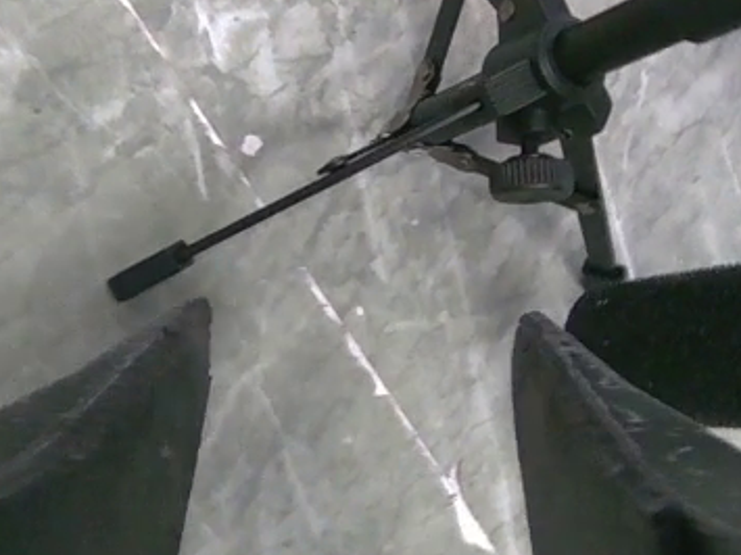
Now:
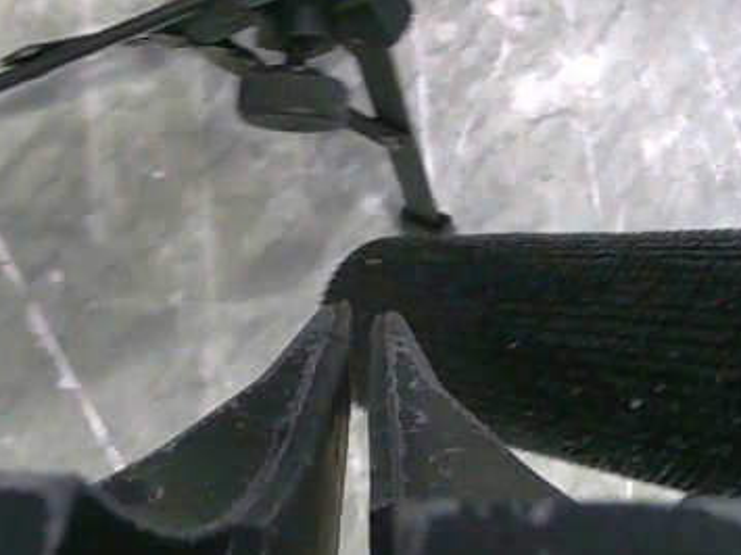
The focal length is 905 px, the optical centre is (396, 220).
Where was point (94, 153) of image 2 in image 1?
[369, 213]
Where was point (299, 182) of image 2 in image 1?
[513, 213]
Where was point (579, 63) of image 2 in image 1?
[703, 78]
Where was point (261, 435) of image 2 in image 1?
on the gripper
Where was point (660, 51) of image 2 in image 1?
out of view
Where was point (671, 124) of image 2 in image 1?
out of view
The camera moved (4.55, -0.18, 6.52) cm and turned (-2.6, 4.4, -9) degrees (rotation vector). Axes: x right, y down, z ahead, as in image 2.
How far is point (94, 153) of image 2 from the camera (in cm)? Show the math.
Same point in image 1: (369, 213)
Lens distortion: small
With the camera's turn undone = (369, 213) rotated by (2.6, -4.4, 9) degrees = (304, 162)
Disparity in x = 304 - 94 = 210 px
Pixels from centre = 304 - 396 = -92 px
Depth = (focal length * move right - pixels from centre * move ahead) / disparity = (905 * 4.55 - (-92) * 6.52) / 210 = (4117.75 - (-599.84)) / 210 = 4717.59 / 210 = 22.5 cm
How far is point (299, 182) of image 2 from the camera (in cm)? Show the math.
Same point in image 1: (513, 213)
Lens distortion: small
With the camera's turn undone = (513, 213) rotated by (2.6, -4.4, 9) degrees = (446, 185)
Disparity in x = 446 - 299 = 147 px
Pixels from centre = 446 - 396 = 50 px
Depth = (focal length * move right - pixels from centre * move ahead) / disparity = (905 * 4.55 - 50 * 6.52) / 147 = (4117.75 - 326) / 147 = 3791.75 / 147 = 25.8 cm
